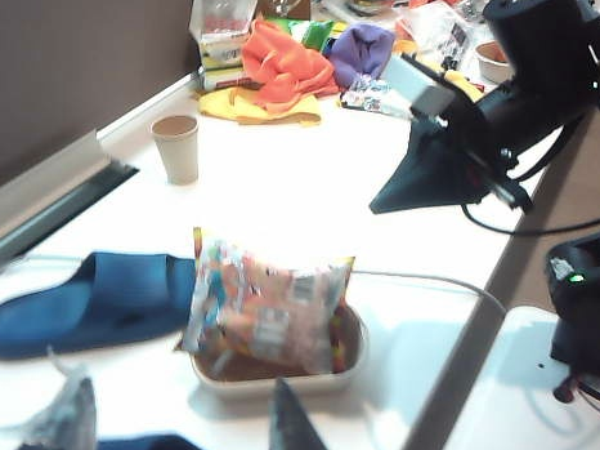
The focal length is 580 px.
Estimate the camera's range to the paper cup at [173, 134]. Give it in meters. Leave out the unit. 0.937
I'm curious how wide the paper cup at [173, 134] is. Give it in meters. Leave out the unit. 0.058
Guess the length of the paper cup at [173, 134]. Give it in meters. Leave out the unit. 0.109
